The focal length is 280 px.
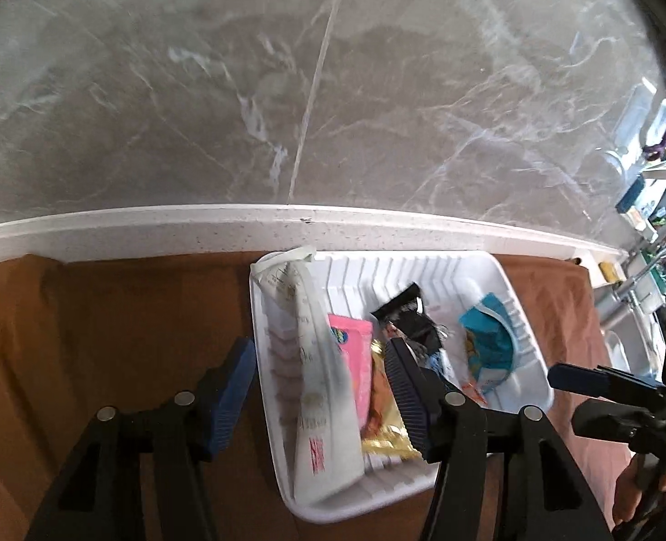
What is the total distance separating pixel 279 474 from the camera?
0.126 metres

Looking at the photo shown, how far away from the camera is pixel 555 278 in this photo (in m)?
0.368

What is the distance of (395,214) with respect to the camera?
0.249 meters

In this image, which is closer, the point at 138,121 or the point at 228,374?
the point at 228,374

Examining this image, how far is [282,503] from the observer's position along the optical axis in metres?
0.137

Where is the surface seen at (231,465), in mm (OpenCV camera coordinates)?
(-66, 130, 144)

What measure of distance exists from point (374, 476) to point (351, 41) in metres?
0.277

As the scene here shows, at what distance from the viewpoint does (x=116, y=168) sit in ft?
0.484

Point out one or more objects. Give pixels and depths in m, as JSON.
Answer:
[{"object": "brown cloth", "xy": [123, 326], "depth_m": 0.173}, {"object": "black packet", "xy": [407, 317], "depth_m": 0.211}, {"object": "white ridged tray", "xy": [418, 257], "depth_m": 0.272}, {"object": "white counter", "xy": [145, 219], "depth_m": 0.181}, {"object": "pink packet", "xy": [355, 358], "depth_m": 0.203}, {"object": "long white packet", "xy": [323, 403], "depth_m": 0.143}]

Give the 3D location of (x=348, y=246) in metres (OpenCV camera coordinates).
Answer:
(0.014, -0.022, 0.255)

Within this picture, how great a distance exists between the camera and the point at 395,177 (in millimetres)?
218

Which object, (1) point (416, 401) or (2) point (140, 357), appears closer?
(1) point (416, 401)

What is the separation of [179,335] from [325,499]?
0.511 feet

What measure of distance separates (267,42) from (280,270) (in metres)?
0.152

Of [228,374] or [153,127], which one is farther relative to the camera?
[153,127]

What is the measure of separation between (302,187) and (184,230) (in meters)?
0.100

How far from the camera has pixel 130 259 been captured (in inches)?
7.91

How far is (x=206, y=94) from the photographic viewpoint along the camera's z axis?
0.428ft
